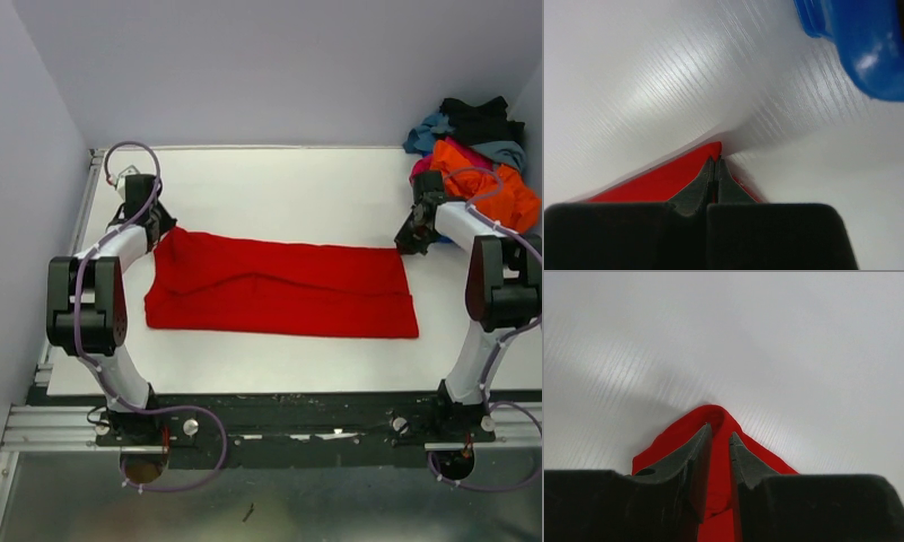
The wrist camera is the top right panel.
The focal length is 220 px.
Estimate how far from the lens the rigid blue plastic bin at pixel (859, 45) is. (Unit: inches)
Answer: 1.7in.
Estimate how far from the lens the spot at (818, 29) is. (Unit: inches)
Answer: 4.0in.
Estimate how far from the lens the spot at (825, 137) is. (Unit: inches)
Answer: 5.6in.
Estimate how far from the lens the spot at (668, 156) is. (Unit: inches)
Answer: 6.5in.
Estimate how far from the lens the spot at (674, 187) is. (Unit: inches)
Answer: 6.6in.
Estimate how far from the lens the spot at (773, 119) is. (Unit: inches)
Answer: 5.5in.
